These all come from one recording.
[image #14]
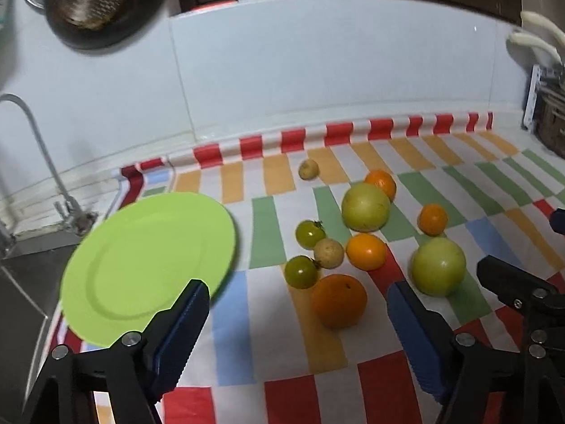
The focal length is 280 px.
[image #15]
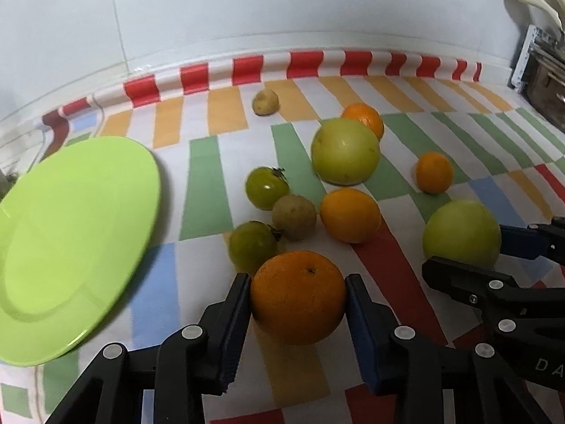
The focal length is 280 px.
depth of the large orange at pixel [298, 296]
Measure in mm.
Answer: roughly 99 millimetres
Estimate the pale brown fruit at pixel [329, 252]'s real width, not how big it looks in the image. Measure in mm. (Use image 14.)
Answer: roughly 29 millimetres
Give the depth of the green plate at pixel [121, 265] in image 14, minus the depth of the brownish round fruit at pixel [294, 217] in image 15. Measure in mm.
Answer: 105 millimetres
